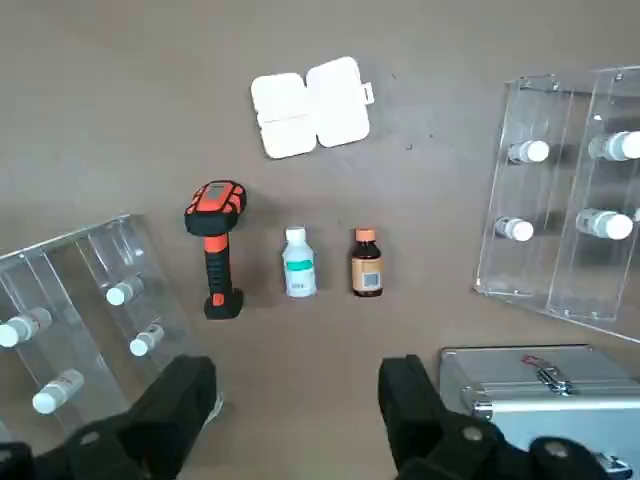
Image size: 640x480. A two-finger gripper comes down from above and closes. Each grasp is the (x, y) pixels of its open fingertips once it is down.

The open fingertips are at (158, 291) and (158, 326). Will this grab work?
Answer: No

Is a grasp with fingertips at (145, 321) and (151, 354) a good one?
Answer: Yes

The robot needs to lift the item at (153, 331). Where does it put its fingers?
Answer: [[137, 327], [160, 349]]

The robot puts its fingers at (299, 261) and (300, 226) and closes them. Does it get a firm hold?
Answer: No

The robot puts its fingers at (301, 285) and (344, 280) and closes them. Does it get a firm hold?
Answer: No

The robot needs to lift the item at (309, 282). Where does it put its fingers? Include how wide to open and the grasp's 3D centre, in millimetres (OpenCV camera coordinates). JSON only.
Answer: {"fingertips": [[277, 260], [321, 257]], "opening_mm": 66, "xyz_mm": [-36, 22, 587]}

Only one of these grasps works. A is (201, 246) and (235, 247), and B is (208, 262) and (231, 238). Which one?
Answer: A

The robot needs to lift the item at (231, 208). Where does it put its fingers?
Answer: [[202, 250], [237, 250]]

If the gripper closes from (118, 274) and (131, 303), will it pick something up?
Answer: Yes

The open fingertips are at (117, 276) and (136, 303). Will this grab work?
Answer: Yes

